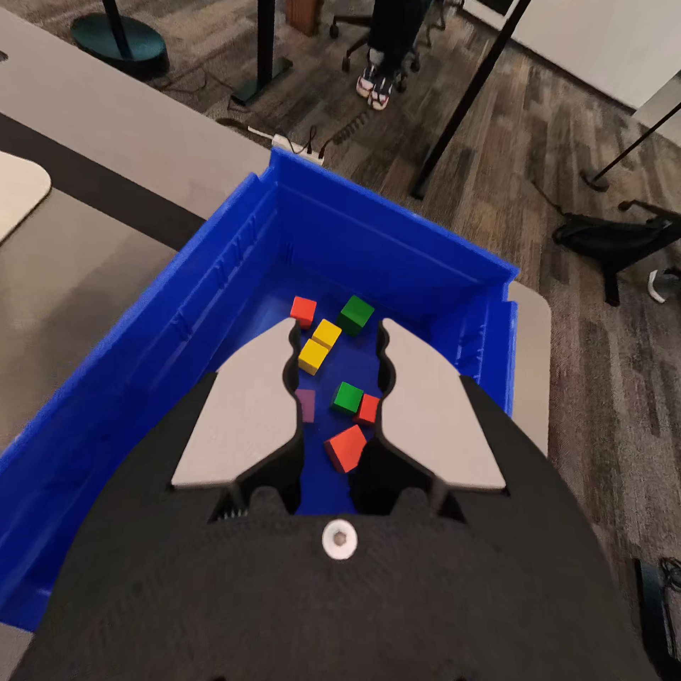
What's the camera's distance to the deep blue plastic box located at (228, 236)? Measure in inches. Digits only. 7.5
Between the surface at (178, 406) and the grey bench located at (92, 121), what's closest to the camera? surface at (178, 406)
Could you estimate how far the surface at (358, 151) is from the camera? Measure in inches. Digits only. 62.8
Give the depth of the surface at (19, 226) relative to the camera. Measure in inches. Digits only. 9.5
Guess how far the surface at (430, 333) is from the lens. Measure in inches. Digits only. 12.0
